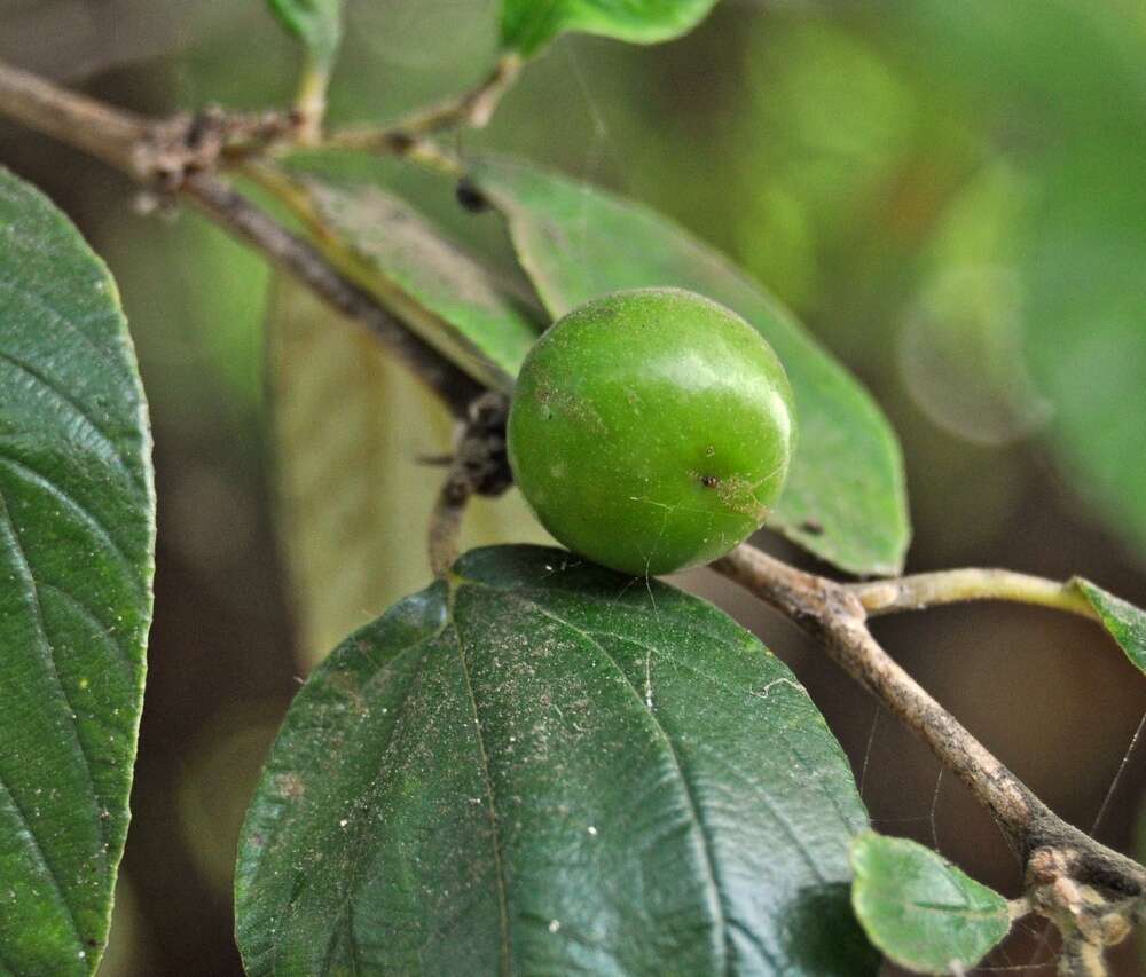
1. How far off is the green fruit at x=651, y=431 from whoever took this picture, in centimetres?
It's about 11.5 cm away.
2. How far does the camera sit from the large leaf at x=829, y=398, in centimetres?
Maybe 15.8 cm.
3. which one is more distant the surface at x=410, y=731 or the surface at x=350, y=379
Probably the surface at x=350, y=379.
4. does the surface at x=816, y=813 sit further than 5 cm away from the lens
yes
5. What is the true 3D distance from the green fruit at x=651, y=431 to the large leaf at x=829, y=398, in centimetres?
Straight line: 4.6 cm.
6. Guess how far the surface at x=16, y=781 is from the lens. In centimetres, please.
I'd estimate 11.0 cm.
